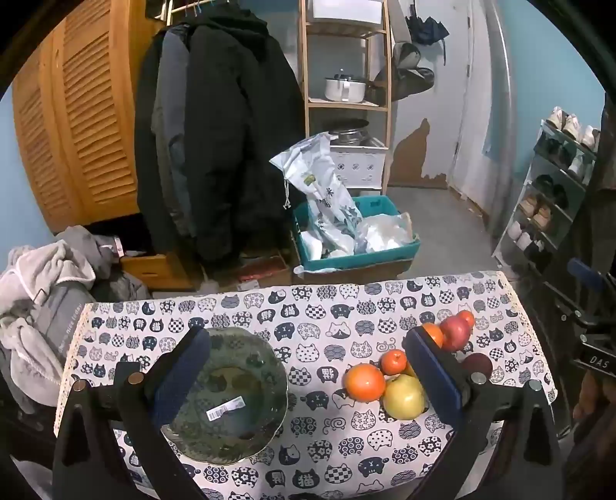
[INFO] lens-to-barcode sticker located at (226, 408) distance (centimeters): 33
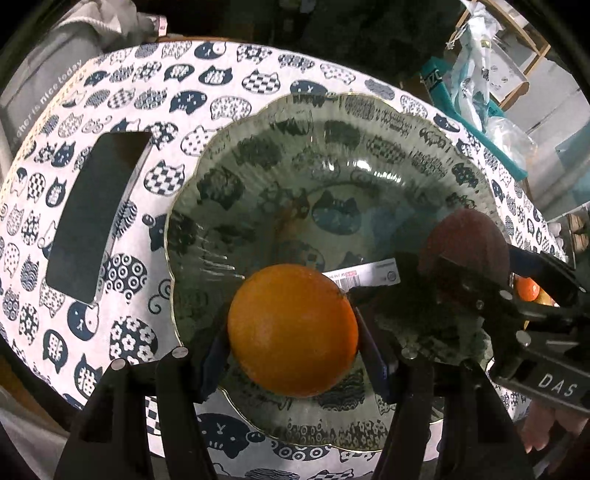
[INFO] lens-to-apple located at (465, 240) distance (centimeters): 10
